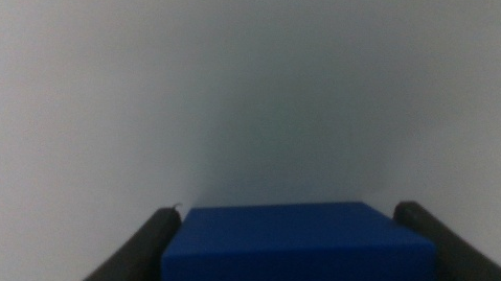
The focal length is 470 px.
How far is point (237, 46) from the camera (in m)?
0.141
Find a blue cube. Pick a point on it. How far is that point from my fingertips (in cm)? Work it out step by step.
Where the fingertips would meet: pixel (287, 247), depth: about 11.9 cm
Blue cube: pixel (303, 258), depth: about 9.3 cm
Forward = object depth - fingertip depth = 9.3 - 11.9 = -2.6 cm
Right of the fingertips: about 0.2 cm
Down from the fingertips: about -0.5 cm
Distance = sqrt(forward^2 + right^2 + down^2) = sqrt((-2.6)^2 + 0.2^2 + (-0.5)^2) = 2.7 cm
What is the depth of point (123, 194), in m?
0.136
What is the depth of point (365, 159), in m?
0.144
